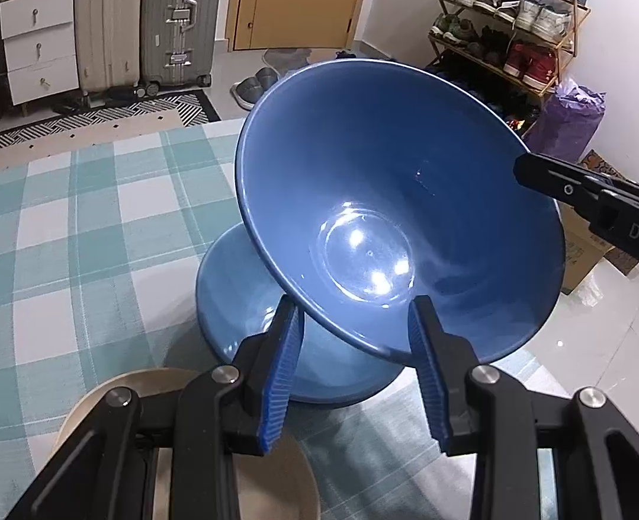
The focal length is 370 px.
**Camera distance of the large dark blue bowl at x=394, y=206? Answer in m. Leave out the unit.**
0.218

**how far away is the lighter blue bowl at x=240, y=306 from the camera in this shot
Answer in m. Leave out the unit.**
0.381

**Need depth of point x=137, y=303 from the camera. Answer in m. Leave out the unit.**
0.423

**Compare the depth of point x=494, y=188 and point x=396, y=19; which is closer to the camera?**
point x=494, y=188

